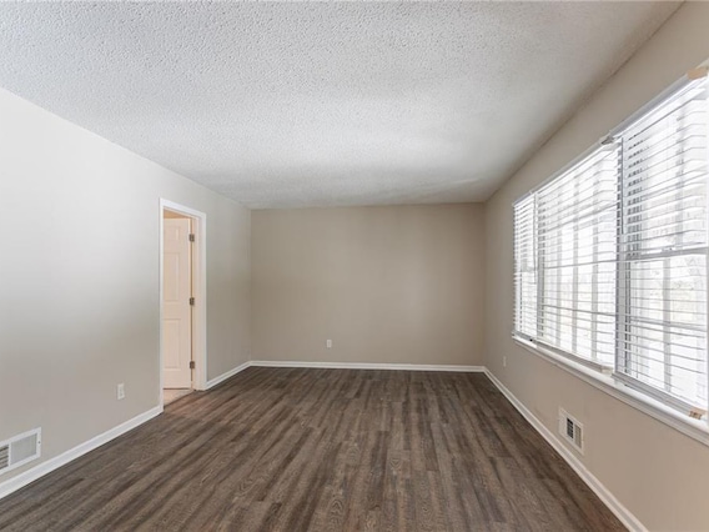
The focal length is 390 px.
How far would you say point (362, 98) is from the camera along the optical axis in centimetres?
245

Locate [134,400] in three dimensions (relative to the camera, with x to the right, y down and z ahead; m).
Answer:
(-1.96, 1.19, 3.45)

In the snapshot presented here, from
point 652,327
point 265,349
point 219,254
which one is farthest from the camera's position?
point 265,349

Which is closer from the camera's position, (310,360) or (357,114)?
(357,114)

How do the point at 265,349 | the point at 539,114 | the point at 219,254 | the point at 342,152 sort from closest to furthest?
1. the point at 539,114
2. the point at 342,152
3. the point at 219,254
4. the point at 265,349

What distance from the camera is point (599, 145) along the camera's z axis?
7.46ft

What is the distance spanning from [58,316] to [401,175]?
10.8 feet

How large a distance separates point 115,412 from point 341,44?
327 cm

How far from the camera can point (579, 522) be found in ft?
6.85

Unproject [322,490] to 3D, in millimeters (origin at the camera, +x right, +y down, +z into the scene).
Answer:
(-198, 1386, 2414)

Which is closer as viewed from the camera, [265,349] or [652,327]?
[652,327]

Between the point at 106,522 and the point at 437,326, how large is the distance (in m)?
4.50

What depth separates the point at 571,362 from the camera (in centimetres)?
269

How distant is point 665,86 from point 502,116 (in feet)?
3.47

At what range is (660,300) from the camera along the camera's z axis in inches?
71.3

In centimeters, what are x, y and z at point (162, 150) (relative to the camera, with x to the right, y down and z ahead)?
(-168, -101, 341)

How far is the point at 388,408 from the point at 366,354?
6.33ft

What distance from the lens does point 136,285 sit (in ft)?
11.4

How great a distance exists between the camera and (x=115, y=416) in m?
3.22

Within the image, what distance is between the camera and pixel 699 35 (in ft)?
5.13

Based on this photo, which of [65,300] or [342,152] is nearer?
[65,300]

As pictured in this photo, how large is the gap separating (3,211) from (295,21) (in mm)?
2082

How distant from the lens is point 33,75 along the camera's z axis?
85.9 inches
